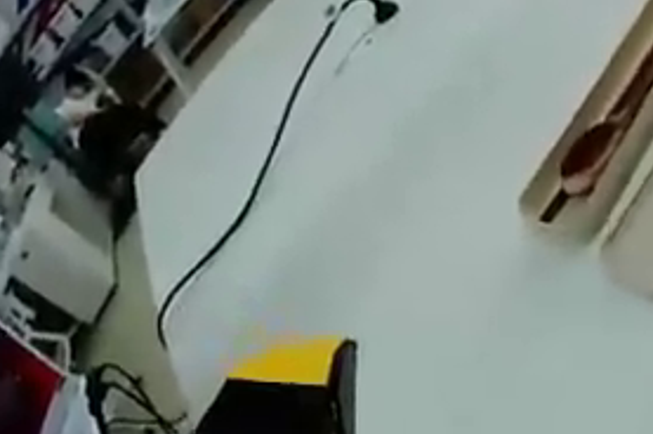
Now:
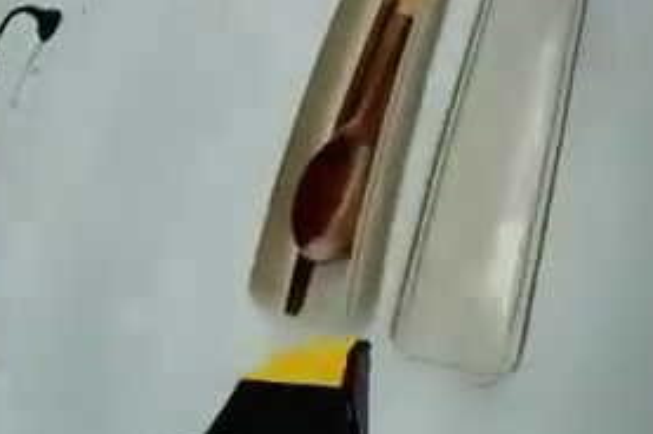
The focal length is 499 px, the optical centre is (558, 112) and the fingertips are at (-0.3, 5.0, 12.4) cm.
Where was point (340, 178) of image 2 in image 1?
[599, 148]
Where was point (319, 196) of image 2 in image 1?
[582, 157]
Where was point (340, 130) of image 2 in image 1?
[609, 119]
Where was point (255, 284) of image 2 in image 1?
[524, 200]
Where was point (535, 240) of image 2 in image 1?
out of view
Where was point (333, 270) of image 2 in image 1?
[580, 201]
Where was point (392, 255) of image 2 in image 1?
[620, 202]
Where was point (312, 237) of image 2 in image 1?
[573, 177]
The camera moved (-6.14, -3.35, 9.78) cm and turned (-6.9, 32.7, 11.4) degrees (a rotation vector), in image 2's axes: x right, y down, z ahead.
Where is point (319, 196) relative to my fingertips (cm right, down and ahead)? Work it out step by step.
Same point in image 1: (582, 157)
Lens distortion: too large to triangulate
Depth by eye ≈ 19.7 cm
Right of the camera ≈ -10.4 cm
Down from the camera ≈ 3.7 cm
From the fingertips = (right, down, depth) - fingertips = (-10.4, 3.7, 19.7) - (-0.3, 5.0, 12.4) = (-10.1, -1.3, 7.3) cm
Would the fingertips close on that exact spot? no
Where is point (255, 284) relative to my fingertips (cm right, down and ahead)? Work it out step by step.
Same point in image 1: (524, 200)
Lens distortion: too large to triangulate
Depth by eye ≈ 17.7 cm
Right of the camera ≈ -13.0 cm
Down from the camera ≈ 7.4 cm
From the fingertips = (right, down, depth) - fingertips = (-13.0, 7.4, 17.7) - (-0.3, 5.0, 12.4) = (-12.7, 2.4, 5.3) cm
Would the fingertips close on that exact spot? no
